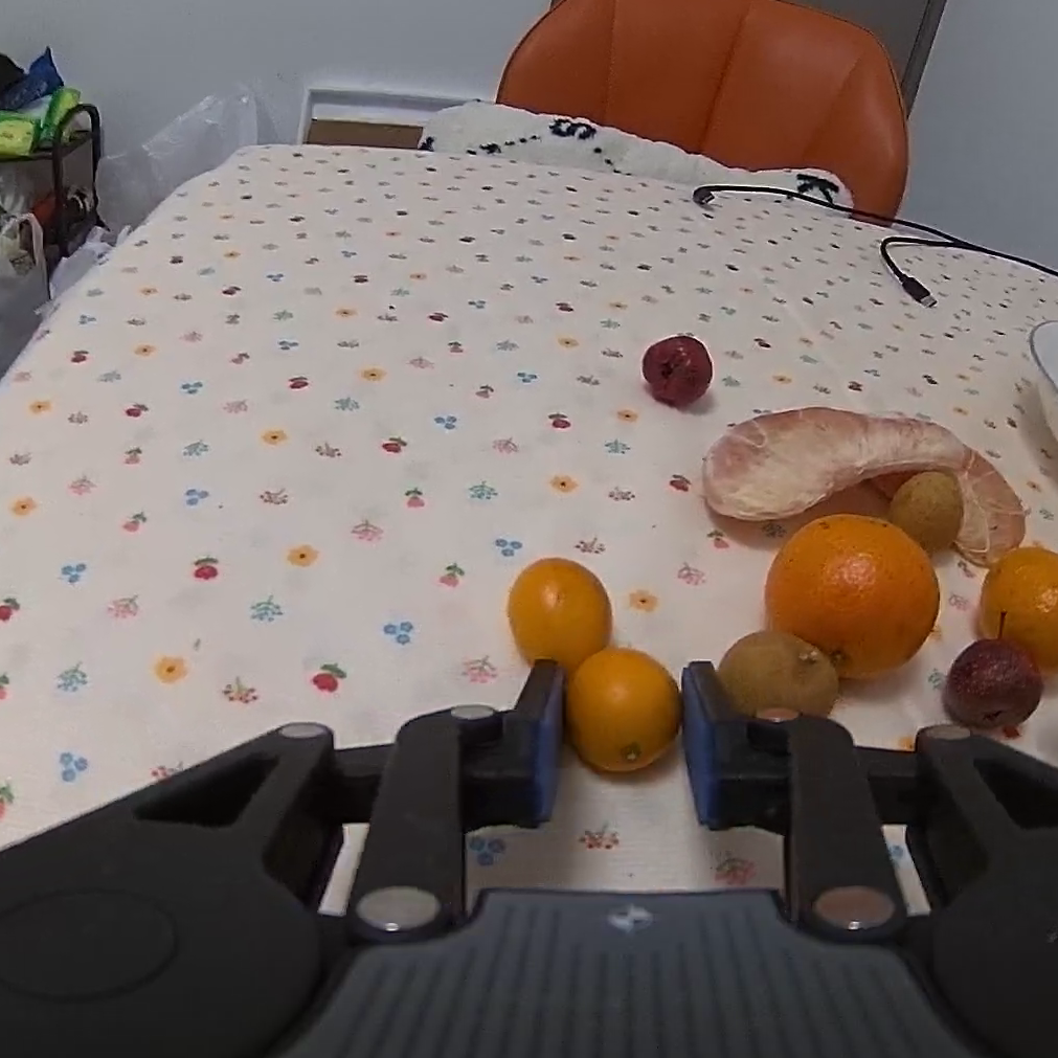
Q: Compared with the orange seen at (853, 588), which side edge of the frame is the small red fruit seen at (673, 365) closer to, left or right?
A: Left.
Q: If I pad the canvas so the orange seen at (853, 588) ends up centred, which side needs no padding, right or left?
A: Left.
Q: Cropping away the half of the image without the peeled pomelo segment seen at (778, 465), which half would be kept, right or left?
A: Right.
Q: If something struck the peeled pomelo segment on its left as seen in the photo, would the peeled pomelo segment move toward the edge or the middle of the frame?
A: The edge.
